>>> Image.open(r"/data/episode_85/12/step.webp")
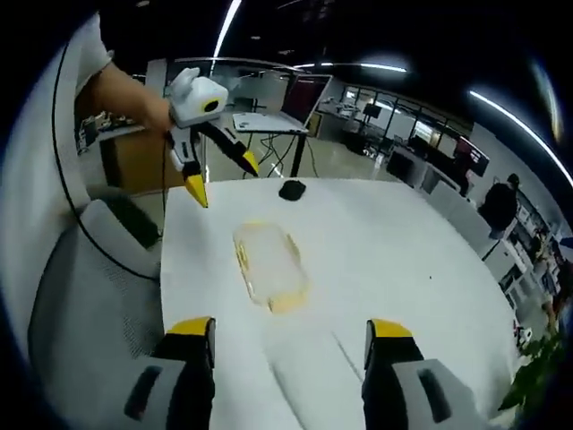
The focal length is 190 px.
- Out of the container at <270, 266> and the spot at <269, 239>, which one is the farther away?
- the spot at <269, 239>
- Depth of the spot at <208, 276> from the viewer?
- 29.5 cm
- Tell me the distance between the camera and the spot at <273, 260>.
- 35.0 cm
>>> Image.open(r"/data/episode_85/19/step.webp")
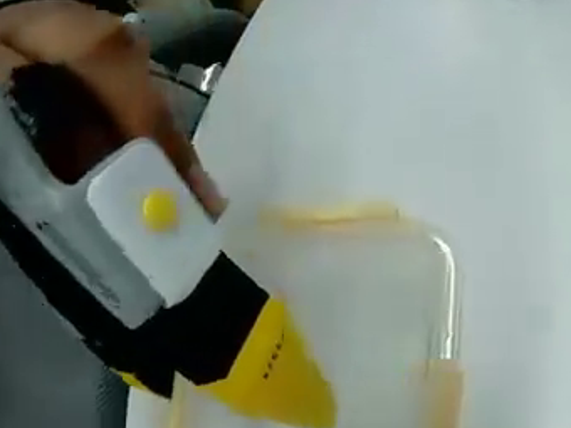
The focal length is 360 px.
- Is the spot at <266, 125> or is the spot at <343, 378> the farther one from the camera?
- the spot at <266, 125>
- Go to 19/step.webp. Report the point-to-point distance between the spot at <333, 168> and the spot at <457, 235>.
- 9.8 cm
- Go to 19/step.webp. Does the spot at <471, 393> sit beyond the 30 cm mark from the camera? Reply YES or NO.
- NO
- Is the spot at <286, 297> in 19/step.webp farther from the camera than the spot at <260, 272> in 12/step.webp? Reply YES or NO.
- NO
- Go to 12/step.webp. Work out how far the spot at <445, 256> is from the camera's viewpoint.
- 48.7 cm
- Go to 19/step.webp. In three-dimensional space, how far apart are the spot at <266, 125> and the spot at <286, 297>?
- 15.2 cm
